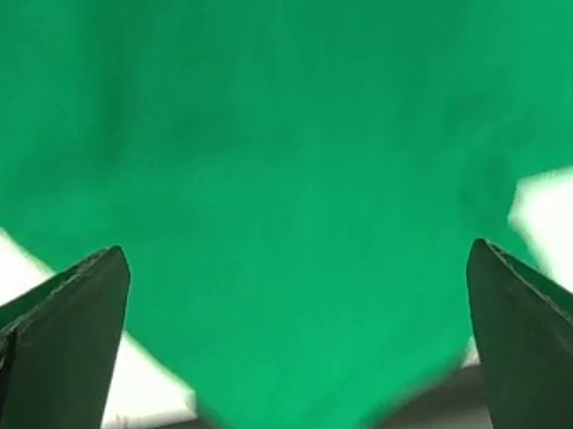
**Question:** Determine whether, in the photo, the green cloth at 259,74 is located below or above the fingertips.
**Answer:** The green cloth at 259,74 appears above the fingertips in the photo.

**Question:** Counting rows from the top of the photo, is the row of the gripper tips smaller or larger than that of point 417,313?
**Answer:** The row number is smaller for the gripper tips.

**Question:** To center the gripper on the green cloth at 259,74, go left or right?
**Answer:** Hmm, left.

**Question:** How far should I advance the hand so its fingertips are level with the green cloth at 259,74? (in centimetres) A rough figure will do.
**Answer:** 10 cm in the pointing direction.

